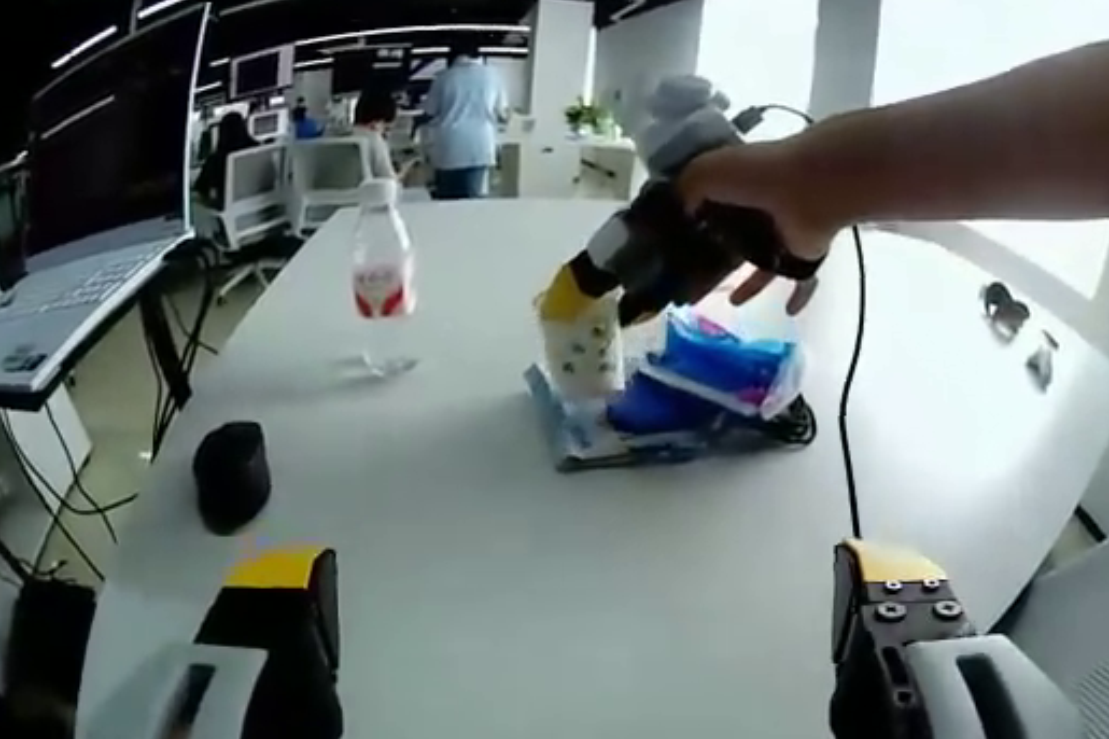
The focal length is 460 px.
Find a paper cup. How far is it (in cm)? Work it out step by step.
Pixel: (582, 347)
Endpoints: (578, 320), (591, 396)
Apparent span = √((591 − 578)² + (396 − 320)²) = 77 px
Physical span ≈ 5.9 cm
Depth = focal length × physical span ÷ apparent span = 460 × 5.9 ÷ 77 = 35.2 cm
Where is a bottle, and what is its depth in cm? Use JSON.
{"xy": [386, 302], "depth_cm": 35.6}
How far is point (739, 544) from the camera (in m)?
0.266
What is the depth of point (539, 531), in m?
0.270
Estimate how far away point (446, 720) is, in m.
0.159
